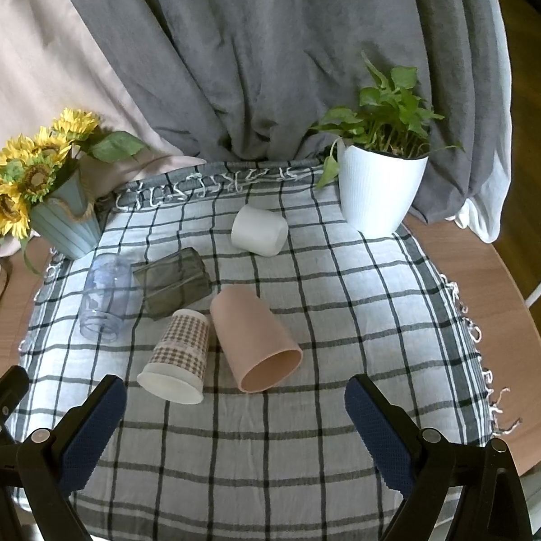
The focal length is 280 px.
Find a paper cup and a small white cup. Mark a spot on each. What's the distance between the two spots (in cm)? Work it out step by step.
Paper cup: at (179, 356), depth: about 27.1 cm
Small white cup: at (259, 230), depth: about 37.2 cm
Difference across the image: about 17.5 cm
Depth difference = 37.2 - 27.1 = 10.1 cm
Straight-line distance = sqrt(difference across the image^2 + depth difference^2) = sqrt(17.5^2 + 10.1^2) = 20.2 cm
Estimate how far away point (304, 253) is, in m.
0.403
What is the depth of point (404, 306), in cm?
32.2
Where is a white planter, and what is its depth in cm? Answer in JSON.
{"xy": [380, 191], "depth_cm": 32.6}
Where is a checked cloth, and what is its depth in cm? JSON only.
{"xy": [276, 431], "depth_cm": 26.9}
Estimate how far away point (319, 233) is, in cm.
42.1
